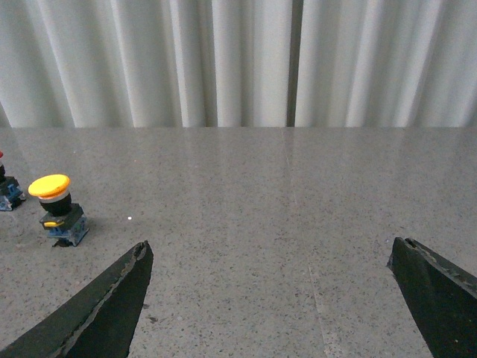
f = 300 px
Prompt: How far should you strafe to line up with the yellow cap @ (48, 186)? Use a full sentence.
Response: Lining my fingers up with the yellow cap @ (48, 186) takes a sideways move of 0.201 m to the left.

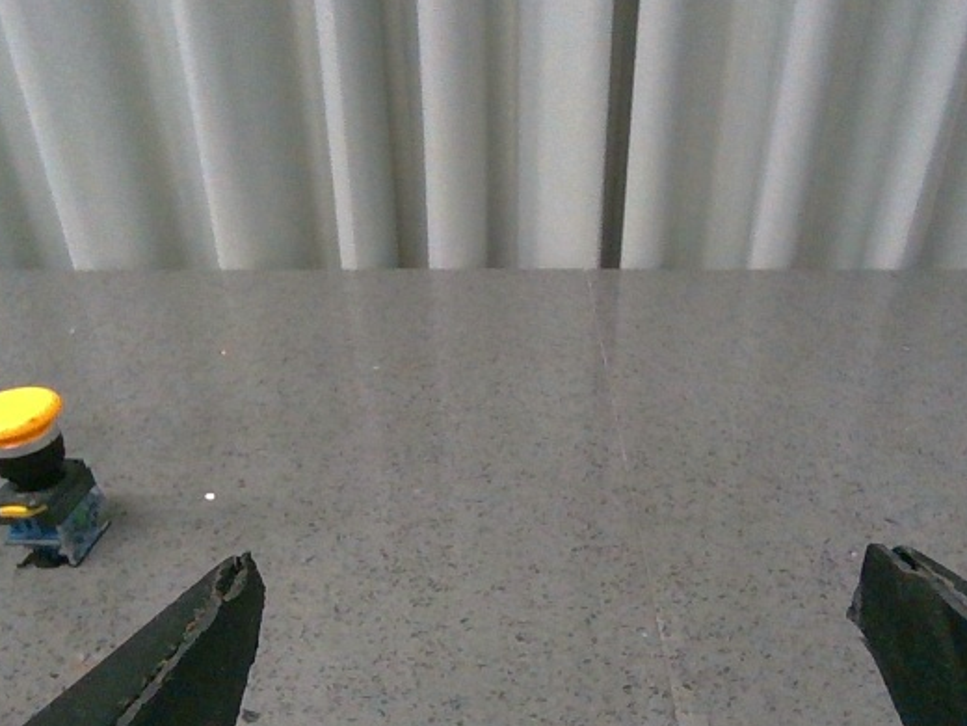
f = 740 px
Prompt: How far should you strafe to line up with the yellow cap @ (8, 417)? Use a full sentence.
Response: Lining my fingers up with the yellow cap @ (8, 417) takes a sideways move of 0.200 m to the left.

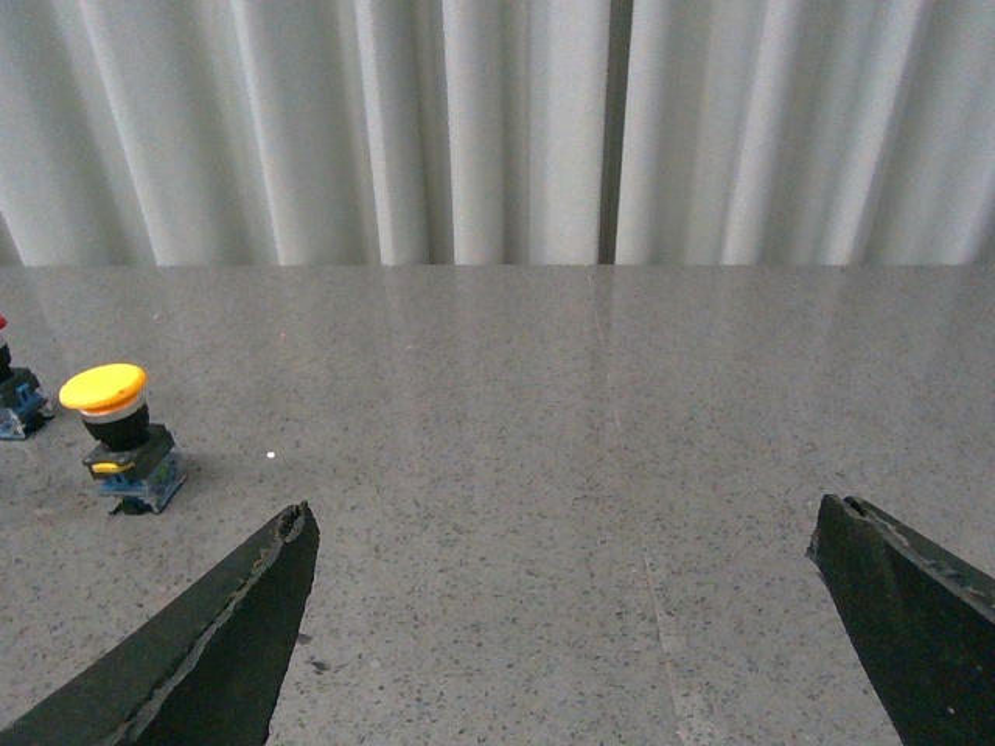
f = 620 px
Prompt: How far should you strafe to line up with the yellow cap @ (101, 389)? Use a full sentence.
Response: Lining my fingers up with the yellow cap @ (101, 389) takes a sideways move of 0.201 m to the left.

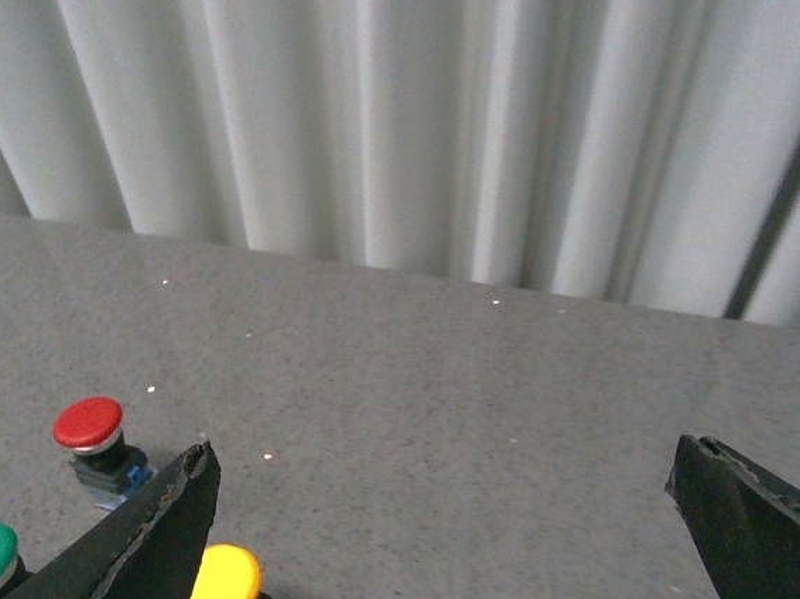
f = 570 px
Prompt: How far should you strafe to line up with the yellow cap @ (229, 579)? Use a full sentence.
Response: Lining my fingers up with the yellow cap @ (229, 579) takes a sideways move of 0.076 m to the left.

